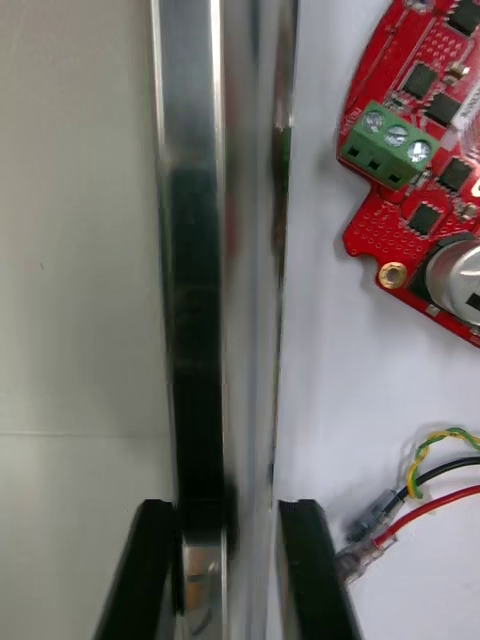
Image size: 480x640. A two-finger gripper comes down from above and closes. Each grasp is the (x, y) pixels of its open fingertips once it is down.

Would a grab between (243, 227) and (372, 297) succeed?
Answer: No

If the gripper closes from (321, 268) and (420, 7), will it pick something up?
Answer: Yes

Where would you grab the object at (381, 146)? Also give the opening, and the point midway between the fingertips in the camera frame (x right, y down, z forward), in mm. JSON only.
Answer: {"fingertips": [[333, 221], [430, 79]], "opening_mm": 32, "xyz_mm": [31, -34, 81]}

